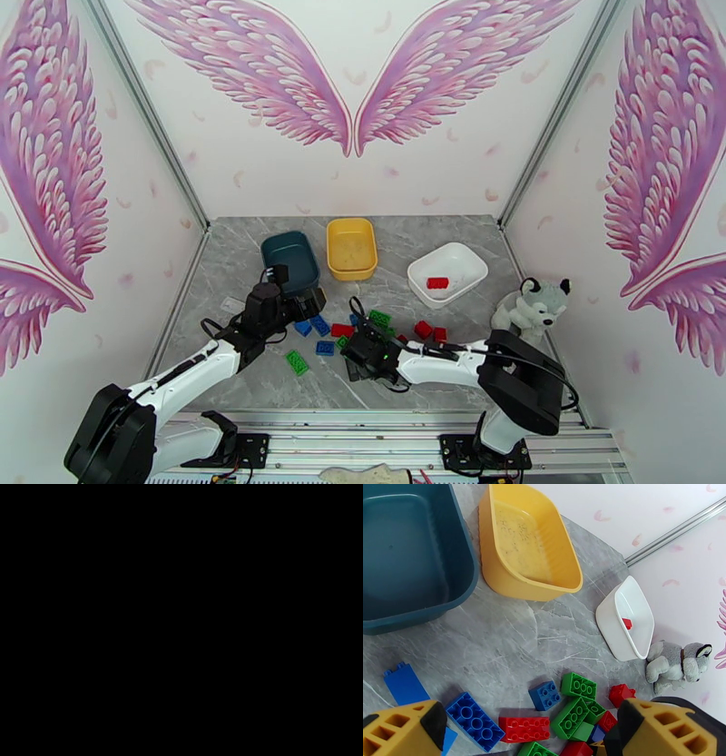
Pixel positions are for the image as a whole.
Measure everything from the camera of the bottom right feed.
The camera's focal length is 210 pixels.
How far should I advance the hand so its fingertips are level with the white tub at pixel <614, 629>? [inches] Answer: around 10.6 inches
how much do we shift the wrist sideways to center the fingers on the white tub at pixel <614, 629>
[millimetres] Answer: 161 millimetres to the right
